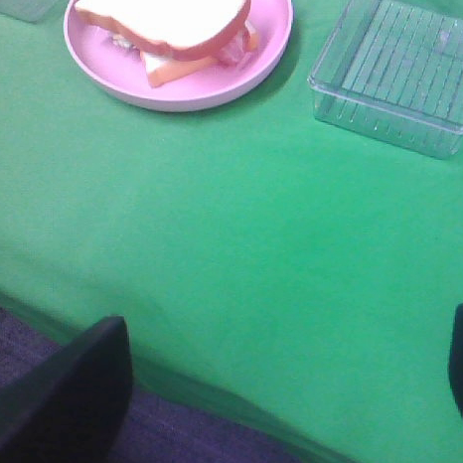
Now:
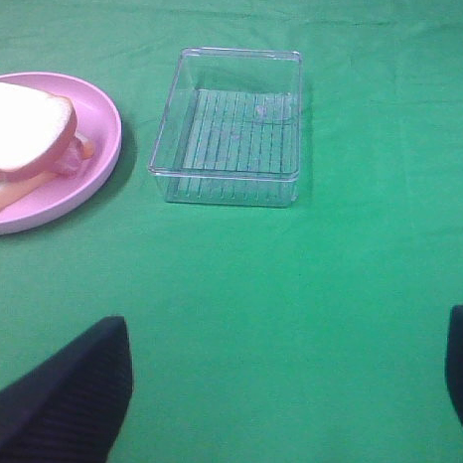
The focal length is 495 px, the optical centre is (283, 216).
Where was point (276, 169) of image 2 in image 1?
[443, 113]
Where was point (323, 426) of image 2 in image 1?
[415, 401]
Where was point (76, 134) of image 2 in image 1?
[246, 23]
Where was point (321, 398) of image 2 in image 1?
[421, 373]
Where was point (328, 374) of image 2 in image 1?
[435, 351]
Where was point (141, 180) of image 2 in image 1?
[297, 88]
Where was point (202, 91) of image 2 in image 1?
[384, 1]
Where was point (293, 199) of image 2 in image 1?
[453, 151]
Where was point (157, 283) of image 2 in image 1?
[287, 202]
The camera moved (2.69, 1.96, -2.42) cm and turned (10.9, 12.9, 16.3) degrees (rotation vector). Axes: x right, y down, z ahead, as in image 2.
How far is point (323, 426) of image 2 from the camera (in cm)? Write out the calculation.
In image 1: (415, 401)
Lens distortion: small
Without the rotation = (415, 401) rotated by (-10.9, -12.9, -16.3) degrees = (369, 473)
Disparity in y = 473 - 426 = 47 px
Pixels from centre = 473 - 216 = 257 px
Depth = (focal length × move down - pixels from centre × move ahead) / disparity = (495 × 1.96 - 257 × (-2.42)) / 47 = (970.2 - (-621.94)) / 47 = 1592.14 / 47 = 33.9 cm
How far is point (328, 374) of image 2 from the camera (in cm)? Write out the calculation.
In image 1: (435, 351)
Lens distortion: small
Without the rotation = (435, 351) rotated by (-10.9, -12.9, -16.3) degrees = (371, 413)
Disparity in x = 371 - 328 = 43 px
Pixels from centre = 371 - 283 = 88 px
Depth = (focal length × move right - pixels from centre × move ahead) / disparity = (495 × 2.69 - 88 × (-2.42)) / 43 = (1331.55 - (-212.96)) / 43 = 1544.51 / 43 = 35.9 cm
